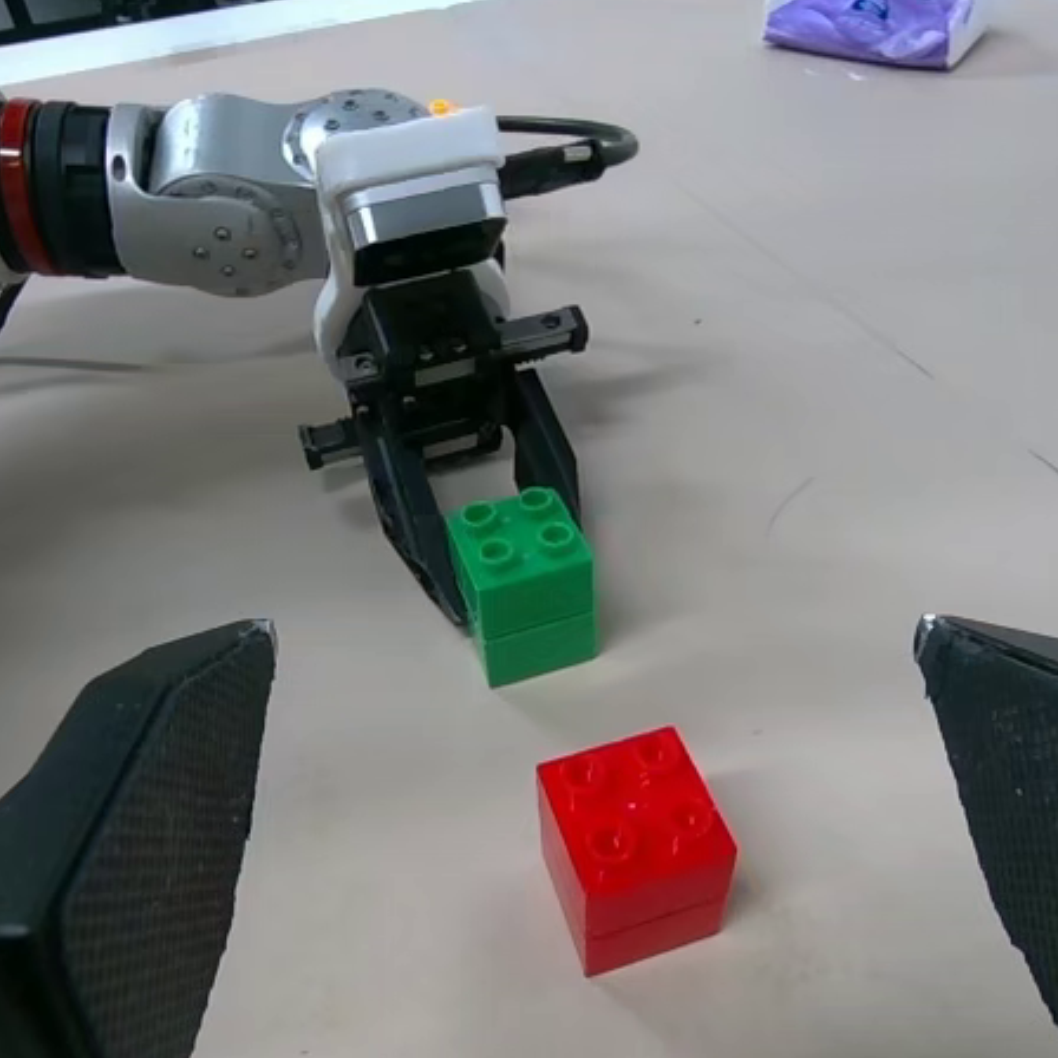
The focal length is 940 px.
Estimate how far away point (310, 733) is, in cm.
24.0
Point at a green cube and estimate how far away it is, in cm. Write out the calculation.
Location: (523, 558)
Edges: (507, 498), (539, 624)
Size in the image = √((539 - 507)² + (624 - 498)²) = 130 px
Physical size ≈ 3.3 cm
Depth = focal length × physical size / size in the image = 940 × 3.3 / 130 = 23.9 cm
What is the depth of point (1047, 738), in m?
0.079
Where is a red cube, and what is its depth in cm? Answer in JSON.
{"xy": [638, 846], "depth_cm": 16.8}
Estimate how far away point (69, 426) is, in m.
0.346
